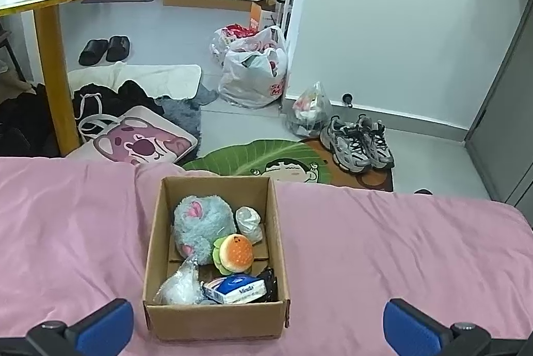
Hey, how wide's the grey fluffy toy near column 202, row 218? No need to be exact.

8 centimetres

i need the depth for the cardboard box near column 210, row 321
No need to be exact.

39 centimetres

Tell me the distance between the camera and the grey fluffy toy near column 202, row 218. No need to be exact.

49 centimetres

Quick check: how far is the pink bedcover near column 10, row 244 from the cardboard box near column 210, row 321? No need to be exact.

34 centimetres

